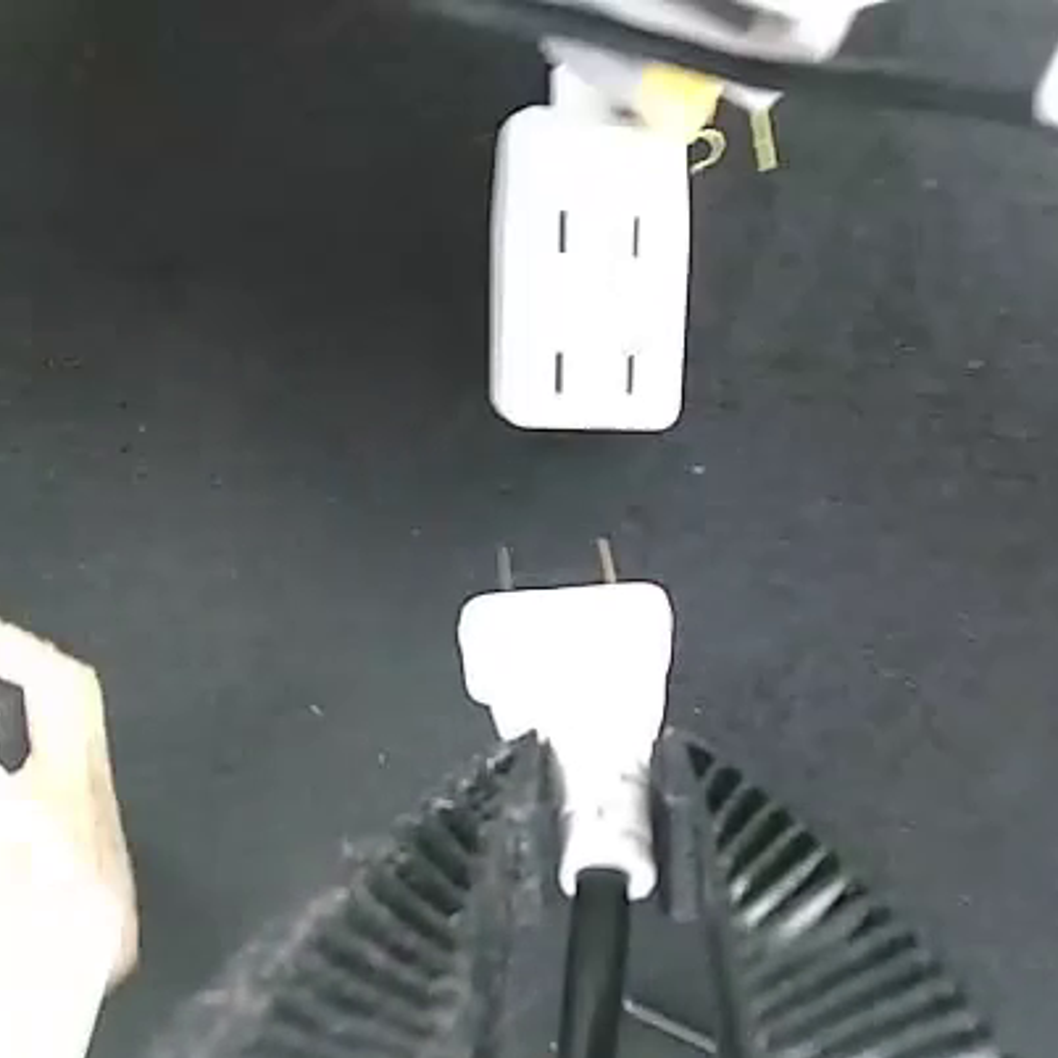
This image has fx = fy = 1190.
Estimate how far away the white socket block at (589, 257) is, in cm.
17.8
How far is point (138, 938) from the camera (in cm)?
22.0
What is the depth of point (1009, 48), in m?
0.213
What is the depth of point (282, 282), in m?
0.192
